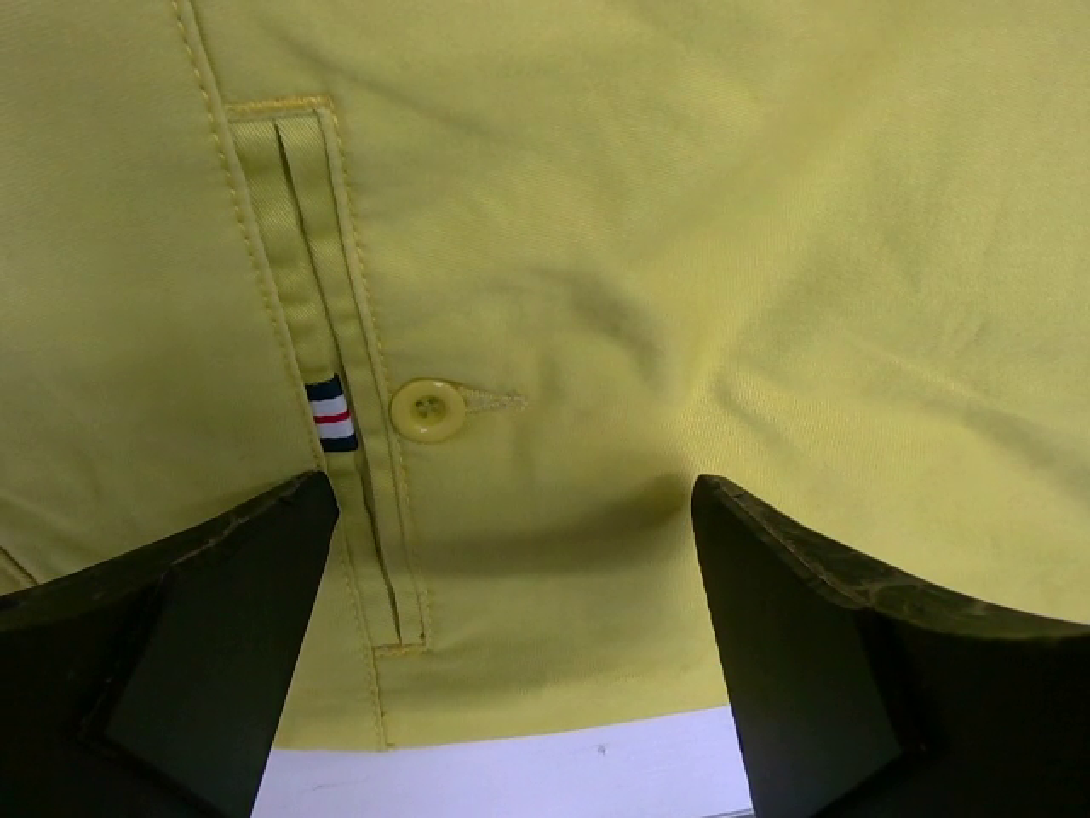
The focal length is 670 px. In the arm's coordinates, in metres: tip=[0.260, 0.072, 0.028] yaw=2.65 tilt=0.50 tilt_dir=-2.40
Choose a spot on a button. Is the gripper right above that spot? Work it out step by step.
Button: pixel (426, 408)
Spot straight below the gripper: (505, 479)
Offset right in the image ≈ -0.017 m
Offset up in the image ≈ 0.018 m
Image right, in the arm's axes = (cos(yaw), sin(yaw)) = (cos(2.65), sin(2.65)) = (-0.882, 0.472)
Image up, in the arm's axes = (-sin(yaw), cos(yaw)) = (-0.472, -0.882)
Move = offset right × image right + offset up × image up = -0.017 × (-0.882, 0.472) + 0.018 × (-0.472, -0.882) = (0.006, -0.024) m
Target = tip + move = (0.260, 0.072) + (0.006, -0.024) = (0.266, 0.048) m
Distance to move = √(0.006² + (-0.024)²) = 0.025 m
Lined up (within 0.02 m)? 0.025 ≥ 0.02, so no
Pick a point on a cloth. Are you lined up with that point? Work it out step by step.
Cloth: pixel (520, 268)
Spot straight below the gripper: (505, 479)
Offset right in the image ≈ 0.003 m
Offset up in the image ≈ 0.049 m
Image right, in the arm's axes = (cos(yaw), sin(yaw)) = (cos(2.65), sin(2.65)) = (-0.882, 0.472)
Image up, in the arm's axes = (-sin(yaw), cos(yaw)) = (-0.472, -0.882)
Move = offset right × image right + offset up × image up = 0.003 × (-0.882, 0.472) + 0.049 × (-0.472, -0.882) = (-0.026, -0.042) m
Target = tip + move = (0.260, 0.072) + (-0.026, -0.042) = (0.234, 0.030) m
Distance to move = √((-0.026)² + (-0.042)²) = 0.049 m
Lined up (within 0.02 m)? 0.049 ≥ 0.02, so no
